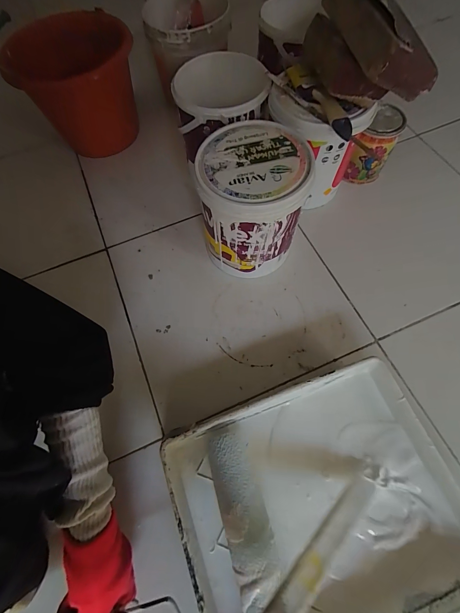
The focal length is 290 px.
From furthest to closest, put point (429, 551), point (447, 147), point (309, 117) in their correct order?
point (447, 147) > point (309, 117) > point (429, 551)

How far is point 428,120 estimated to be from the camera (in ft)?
2.875

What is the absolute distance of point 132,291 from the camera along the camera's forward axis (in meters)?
0.571

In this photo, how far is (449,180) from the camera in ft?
2.032

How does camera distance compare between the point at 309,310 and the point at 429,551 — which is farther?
the point at 309,310

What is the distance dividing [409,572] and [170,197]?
2.463 feet

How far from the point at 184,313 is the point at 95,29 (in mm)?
658

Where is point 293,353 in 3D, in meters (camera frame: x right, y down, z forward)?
(0.111, 0.084, 0.512)

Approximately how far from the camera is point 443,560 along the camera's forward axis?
36.8 cm

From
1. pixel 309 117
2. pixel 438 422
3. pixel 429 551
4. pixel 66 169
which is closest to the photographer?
pixel 429 551

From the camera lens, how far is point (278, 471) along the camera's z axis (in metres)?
0.421

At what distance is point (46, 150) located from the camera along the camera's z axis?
699 millimetres

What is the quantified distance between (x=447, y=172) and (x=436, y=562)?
0.690m

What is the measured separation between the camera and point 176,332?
53.3cm

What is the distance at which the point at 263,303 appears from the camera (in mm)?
551

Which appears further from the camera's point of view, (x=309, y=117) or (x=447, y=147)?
(x=447, y=147)

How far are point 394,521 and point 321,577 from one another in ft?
0.491

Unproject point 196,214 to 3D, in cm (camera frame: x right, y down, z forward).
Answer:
(-7.6, -20.6, 63.1)

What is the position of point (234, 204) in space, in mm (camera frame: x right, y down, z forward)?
(5, -140, 393)

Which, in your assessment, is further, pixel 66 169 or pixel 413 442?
pixel 66 169

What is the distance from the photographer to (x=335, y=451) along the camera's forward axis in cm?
42.0

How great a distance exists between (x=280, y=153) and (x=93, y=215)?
443 millimetres

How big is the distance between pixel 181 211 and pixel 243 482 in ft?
1.724
